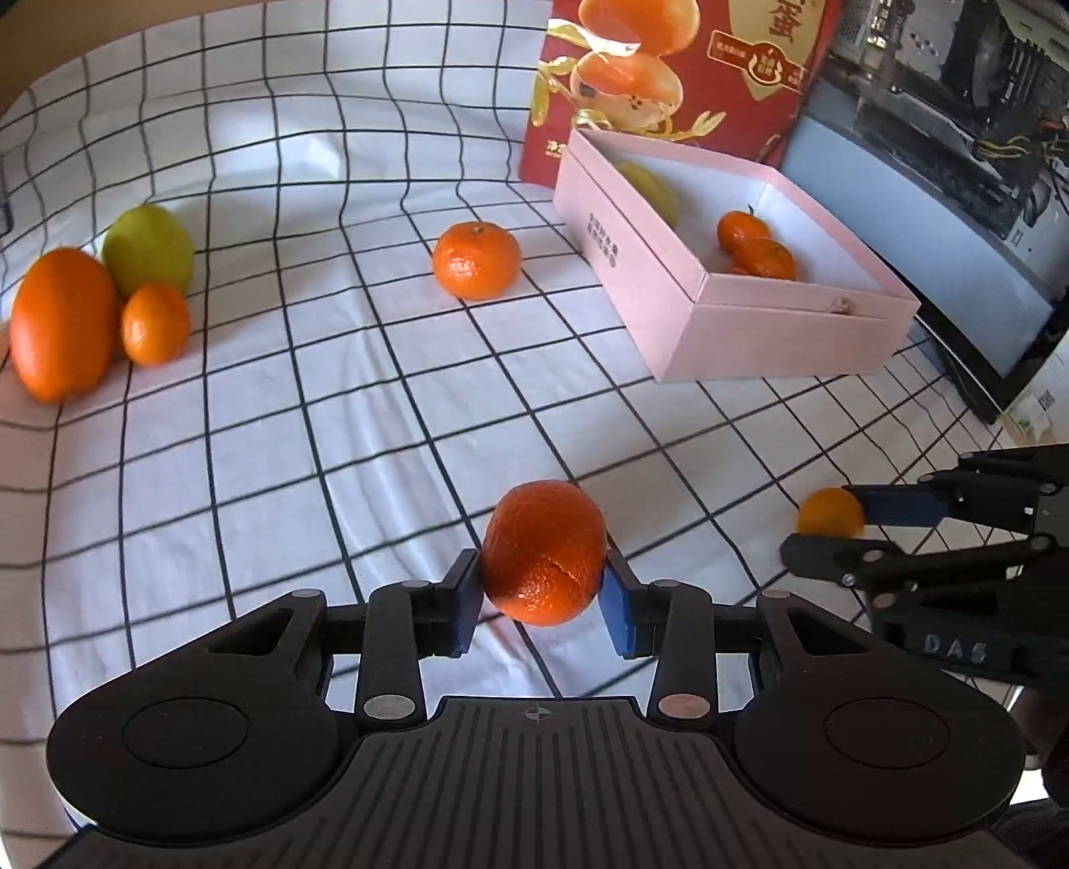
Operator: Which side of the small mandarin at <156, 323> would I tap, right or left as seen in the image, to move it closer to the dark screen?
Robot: Left
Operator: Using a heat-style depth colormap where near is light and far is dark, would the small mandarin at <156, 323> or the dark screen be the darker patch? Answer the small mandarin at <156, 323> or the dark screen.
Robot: The dark screen
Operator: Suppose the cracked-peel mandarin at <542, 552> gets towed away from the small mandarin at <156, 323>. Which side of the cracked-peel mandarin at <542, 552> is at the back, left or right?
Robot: Left
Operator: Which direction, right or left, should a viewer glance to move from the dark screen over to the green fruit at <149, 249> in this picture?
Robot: Left
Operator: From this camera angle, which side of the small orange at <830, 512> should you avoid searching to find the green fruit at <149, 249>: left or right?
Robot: Right
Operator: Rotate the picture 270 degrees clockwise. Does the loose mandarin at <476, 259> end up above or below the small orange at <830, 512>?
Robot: Below
